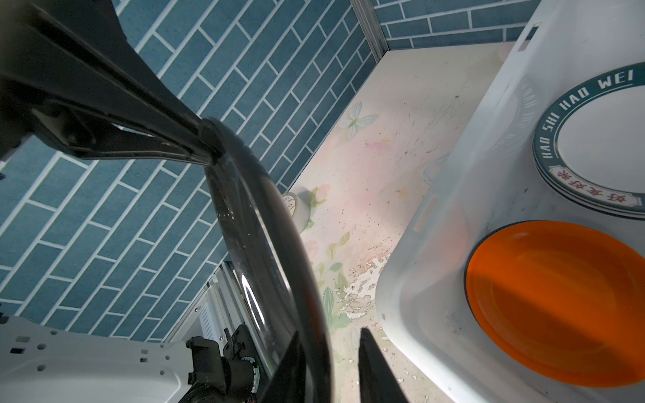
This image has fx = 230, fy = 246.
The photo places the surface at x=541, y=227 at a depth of 26.6 centimetres.
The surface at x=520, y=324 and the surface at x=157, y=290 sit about 71.9 centimetres from each other.
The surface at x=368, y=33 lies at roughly 62.6 centimetres from the camera.
